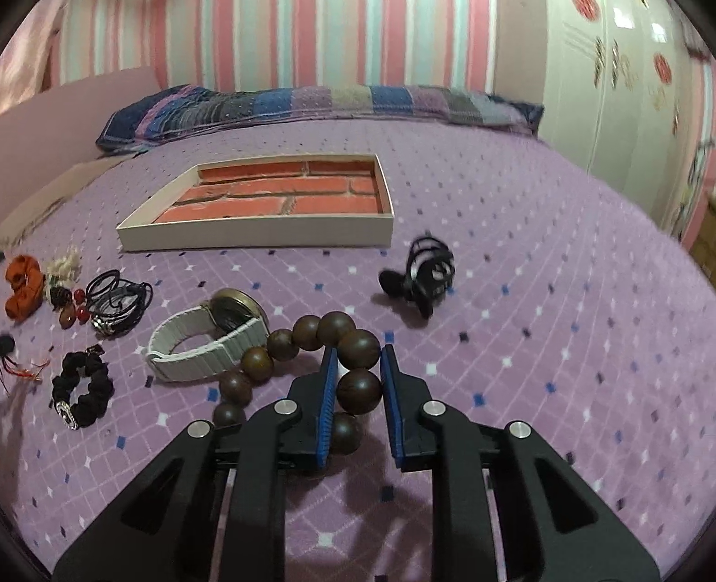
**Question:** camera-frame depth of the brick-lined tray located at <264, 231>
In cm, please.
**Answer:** 26.0

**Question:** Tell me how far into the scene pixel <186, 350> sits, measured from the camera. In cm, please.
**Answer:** 17.2

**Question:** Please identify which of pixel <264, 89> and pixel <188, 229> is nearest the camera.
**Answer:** pixel <188, 229>

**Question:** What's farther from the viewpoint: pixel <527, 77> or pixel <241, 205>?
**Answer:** pixel <527, 77>

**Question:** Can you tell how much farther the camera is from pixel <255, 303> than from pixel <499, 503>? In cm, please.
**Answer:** 11.1

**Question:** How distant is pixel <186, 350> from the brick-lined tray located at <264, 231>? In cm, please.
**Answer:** 13.7

